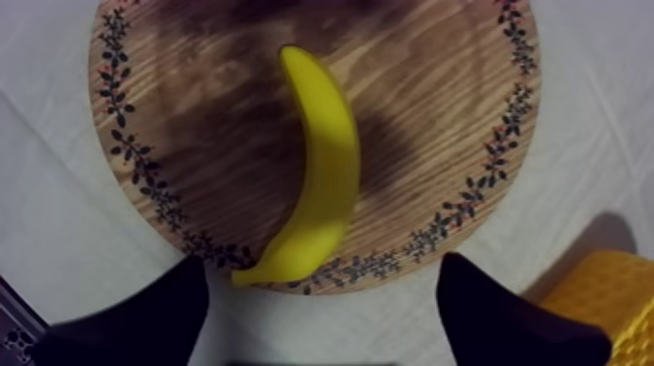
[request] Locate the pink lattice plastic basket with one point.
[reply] not in the image
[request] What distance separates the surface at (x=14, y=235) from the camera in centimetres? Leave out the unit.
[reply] 21.3
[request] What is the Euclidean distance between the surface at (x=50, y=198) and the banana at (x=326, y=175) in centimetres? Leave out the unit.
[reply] 20.0
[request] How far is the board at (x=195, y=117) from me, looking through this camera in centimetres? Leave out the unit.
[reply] 21.7
